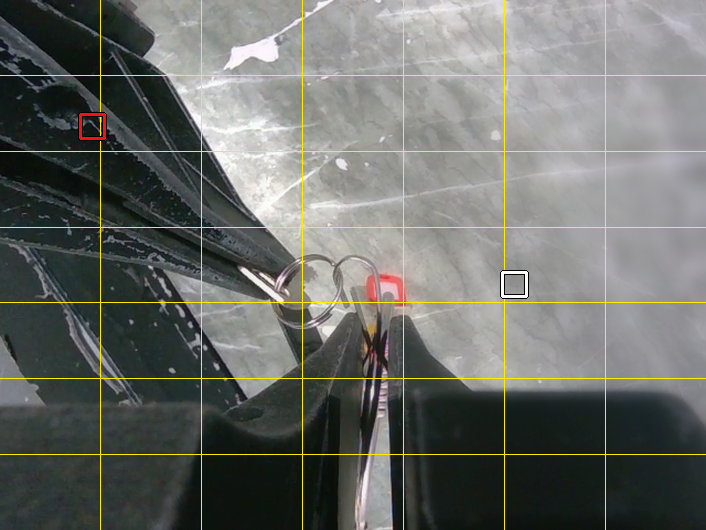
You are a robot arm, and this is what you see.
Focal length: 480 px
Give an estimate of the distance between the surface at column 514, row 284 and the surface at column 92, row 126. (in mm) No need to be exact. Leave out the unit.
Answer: 251
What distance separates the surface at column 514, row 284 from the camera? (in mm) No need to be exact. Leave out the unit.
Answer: 295
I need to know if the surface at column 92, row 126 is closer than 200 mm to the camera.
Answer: yes
